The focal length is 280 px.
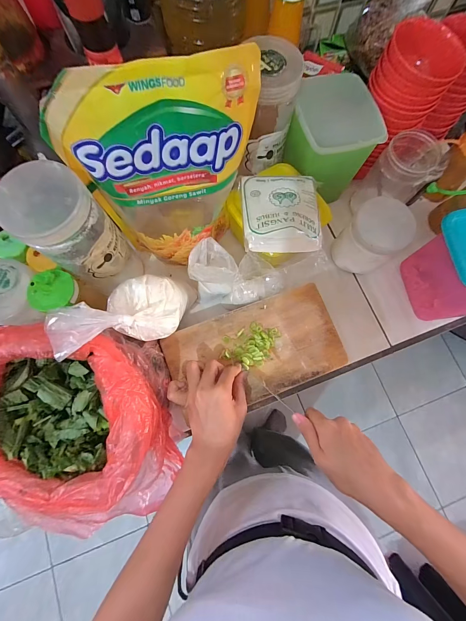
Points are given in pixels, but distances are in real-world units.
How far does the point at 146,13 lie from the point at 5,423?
55.4 centimetres

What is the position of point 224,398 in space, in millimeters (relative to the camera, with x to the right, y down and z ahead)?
(-10, 101, 318)

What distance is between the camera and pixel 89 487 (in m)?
0.325

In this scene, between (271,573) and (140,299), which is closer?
(271,573)

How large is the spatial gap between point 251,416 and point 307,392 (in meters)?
0.326

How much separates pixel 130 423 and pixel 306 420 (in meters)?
0.202

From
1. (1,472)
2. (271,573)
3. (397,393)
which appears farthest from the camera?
(397,393)

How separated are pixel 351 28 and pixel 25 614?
2.039 m

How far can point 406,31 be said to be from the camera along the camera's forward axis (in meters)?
0.363

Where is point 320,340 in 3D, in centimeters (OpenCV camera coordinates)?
(13.0, 4.4, 40.6)

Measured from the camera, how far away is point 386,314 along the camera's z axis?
47.9cm

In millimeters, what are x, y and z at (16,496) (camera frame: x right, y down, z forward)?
(-261, 223, 331)

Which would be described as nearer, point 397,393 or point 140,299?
point 140,299

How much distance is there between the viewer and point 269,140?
40.2 centimetres

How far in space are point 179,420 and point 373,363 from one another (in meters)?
1.205

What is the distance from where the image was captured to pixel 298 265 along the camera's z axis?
1.292ft

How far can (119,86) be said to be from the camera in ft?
0.770

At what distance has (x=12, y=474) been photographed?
0.338m

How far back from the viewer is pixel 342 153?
39.3 centimetres

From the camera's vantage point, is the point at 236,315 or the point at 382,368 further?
the point at 382,368

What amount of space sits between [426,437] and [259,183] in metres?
1.482

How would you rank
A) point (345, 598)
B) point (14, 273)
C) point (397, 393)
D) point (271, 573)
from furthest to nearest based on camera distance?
point (397, 393) > point (14, 273) > point (271, 573) > point (345, 598)

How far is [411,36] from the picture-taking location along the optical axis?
36.4 centimetres
